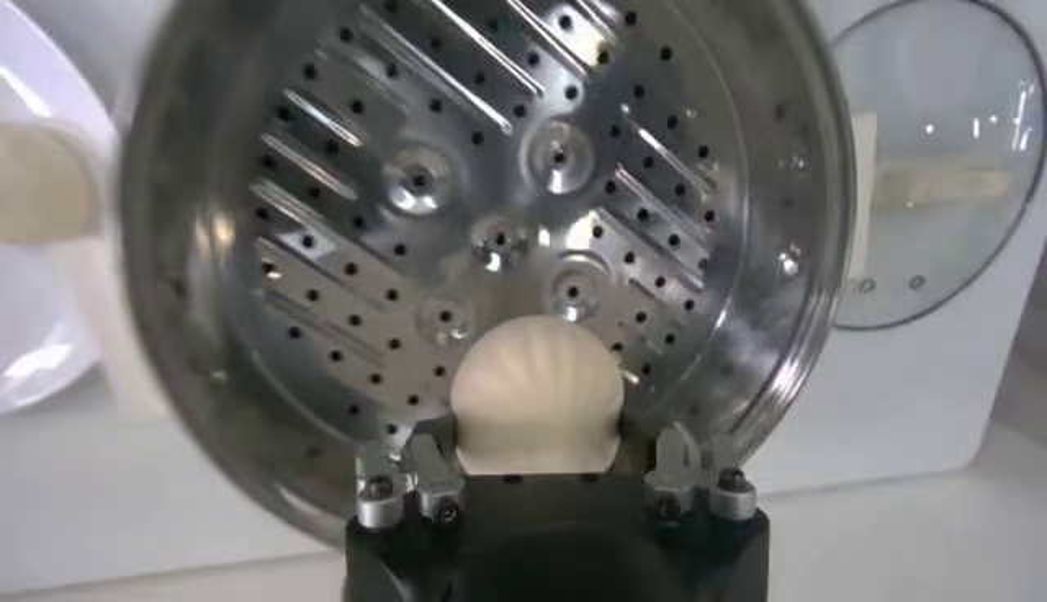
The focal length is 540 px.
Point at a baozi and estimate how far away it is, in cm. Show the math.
Position in the image: (537, 398)
Endpoints: (450, 396), (623, 393)
Span in pixels = √((623 - 450)² + (396 - 393)²) = 173 px
True span ≈ 7.3 cm
Depth = focal length × true span / span in pixels = 540 × 7.3 / 173 = 22.8 cm
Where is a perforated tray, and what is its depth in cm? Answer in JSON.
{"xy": [491, 213], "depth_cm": 25.6}
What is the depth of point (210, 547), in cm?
39.6
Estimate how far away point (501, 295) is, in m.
0.27
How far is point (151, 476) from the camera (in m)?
0.38
